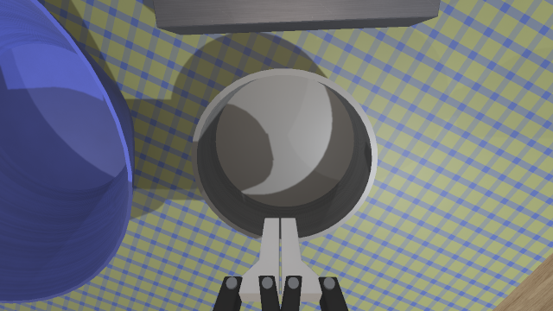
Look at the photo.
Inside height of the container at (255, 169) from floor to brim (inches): 2 inches
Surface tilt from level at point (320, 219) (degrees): 90°
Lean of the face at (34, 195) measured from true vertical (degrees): 30°
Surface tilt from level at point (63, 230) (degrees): 60°
